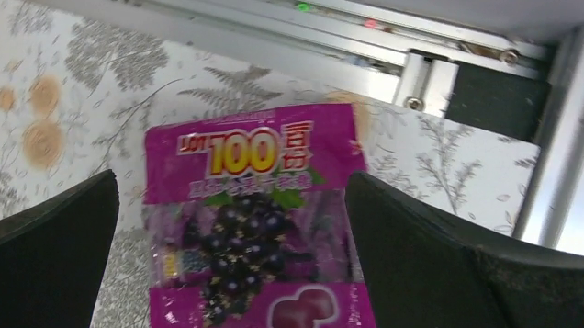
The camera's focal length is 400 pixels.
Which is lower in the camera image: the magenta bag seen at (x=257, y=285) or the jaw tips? In the camera image, the magenta bag seen at (x=257, y=285) appears lower than the jaw tips.
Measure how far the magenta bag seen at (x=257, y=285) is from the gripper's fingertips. Close to 101 mm.
